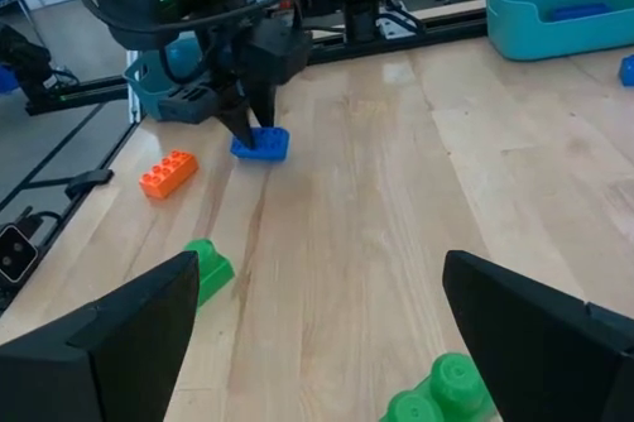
Question: If we drive the gripper forward 300 millimetres, do the fingertips go past the point where they'd be even with the green block seen at x=217, y=274? (yes/no)
Answer: Yes

Question: camera fixed. does the green block seen at x=217, y=274 move left or right to get centred horizontally?
Answer: right

Question: Should the gripper move to the right or to the left in order to pull away from the orange brick seen at x=169, y=173?
Answer: right

Question: Direction in the image for moving the green block seen at x=217, y=274 to the orange brick seen at x=169, y=173? Answer up or down.
Answer: up

